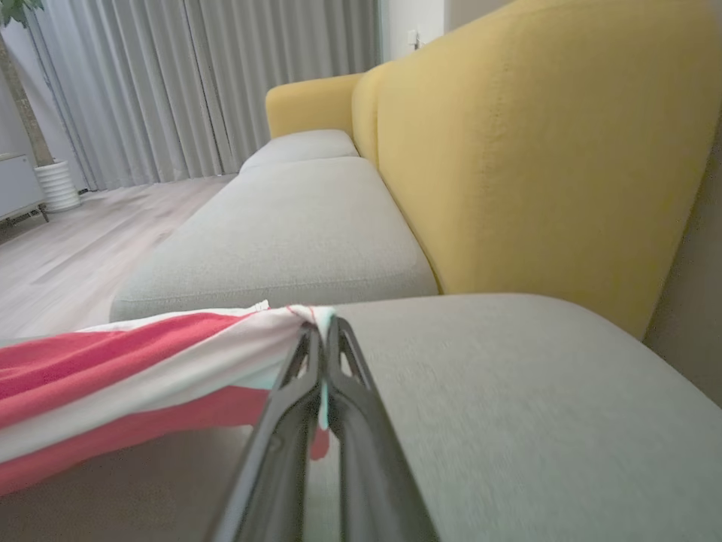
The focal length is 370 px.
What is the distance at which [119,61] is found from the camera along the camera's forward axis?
10.046ft

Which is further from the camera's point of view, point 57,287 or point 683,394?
point 57,287

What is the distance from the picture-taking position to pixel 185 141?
336.0 cm

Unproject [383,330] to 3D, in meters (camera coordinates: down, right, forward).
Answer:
(0.062, 0.022, 0.381)

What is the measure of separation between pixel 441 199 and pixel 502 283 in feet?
0.559

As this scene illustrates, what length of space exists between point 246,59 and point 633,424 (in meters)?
3.663

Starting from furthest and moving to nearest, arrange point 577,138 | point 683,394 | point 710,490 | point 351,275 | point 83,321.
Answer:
point 83,321
point 351,275
point 577,138
point 683,394
point 710,490

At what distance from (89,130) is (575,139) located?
4058 millimetres

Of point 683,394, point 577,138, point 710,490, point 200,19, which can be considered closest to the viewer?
point 710,490

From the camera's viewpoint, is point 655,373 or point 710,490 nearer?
point 710,490

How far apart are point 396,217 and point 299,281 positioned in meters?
0.317

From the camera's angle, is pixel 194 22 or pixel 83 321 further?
pixel 194 22

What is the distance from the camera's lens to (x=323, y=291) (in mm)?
587

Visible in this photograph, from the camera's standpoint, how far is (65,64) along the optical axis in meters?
3.020

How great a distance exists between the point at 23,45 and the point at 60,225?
177.2 cm

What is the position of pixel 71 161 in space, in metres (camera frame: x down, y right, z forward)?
(-1.037, -2.700, 3.245)

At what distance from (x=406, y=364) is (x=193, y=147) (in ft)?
12.021

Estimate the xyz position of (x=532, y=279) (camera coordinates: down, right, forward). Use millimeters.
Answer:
(13, 238, 545)

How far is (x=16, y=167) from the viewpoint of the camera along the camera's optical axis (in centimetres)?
225.3

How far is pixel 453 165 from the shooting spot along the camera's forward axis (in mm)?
564

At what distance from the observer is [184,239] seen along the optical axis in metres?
0.730

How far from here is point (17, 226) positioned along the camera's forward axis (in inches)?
96.98

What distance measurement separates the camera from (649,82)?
1.490 ft
